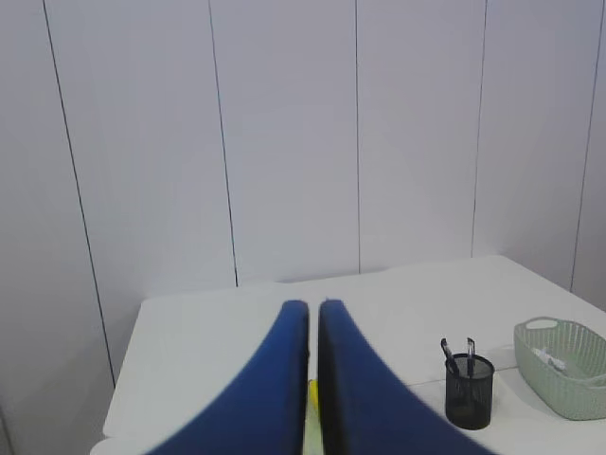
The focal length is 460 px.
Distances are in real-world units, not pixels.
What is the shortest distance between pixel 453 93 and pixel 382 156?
281mm

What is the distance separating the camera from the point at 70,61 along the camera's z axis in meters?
1.211

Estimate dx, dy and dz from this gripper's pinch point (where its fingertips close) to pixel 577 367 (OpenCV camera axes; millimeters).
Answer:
(561, 287, 847)

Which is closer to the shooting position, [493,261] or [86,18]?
[86,18]

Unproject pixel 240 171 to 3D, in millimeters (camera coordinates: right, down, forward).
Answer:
(-186, -121, 1363)

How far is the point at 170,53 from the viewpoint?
4.085 feet

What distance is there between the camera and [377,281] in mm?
1452

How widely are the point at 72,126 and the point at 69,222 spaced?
0.881ft

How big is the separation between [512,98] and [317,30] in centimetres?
64.2

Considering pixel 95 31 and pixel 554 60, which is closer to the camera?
pixel 95 31

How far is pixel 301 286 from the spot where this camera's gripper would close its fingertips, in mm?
1339

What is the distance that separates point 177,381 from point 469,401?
0.594 metres

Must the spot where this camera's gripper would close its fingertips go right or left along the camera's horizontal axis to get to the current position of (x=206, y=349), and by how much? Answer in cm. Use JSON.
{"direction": "left", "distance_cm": 23.5}

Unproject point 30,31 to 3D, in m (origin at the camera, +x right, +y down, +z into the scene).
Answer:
(-0.683, -0.452, 1.176)

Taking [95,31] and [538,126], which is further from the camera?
[538,126]

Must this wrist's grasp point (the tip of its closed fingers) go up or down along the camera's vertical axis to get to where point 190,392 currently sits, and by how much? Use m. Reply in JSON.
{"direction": "down", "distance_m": 0.340}

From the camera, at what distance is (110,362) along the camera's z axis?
1453 mm

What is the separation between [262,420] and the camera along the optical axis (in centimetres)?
6.9

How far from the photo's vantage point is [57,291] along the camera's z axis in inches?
53.76

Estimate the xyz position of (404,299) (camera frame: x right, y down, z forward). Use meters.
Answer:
(0.288, 0.246, 1.327)

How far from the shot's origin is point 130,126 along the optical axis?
1.279m

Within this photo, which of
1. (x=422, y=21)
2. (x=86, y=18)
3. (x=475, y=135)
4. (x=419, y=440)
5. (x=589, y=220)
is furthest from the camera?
(x=589, y=220)

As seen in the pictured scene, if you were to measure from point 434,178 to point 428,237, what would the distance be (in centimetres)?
19.8

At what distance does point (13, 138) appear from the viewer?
1236 mm

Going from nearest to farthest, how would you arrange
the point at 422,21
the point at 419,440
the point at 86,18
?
1. the point at 419,440
2. the point at 86,18
3. the point at 422,21

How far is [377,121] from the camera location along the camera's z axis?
54.75 inches

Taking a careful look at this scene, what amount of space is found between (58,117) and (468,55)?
45.69 inches
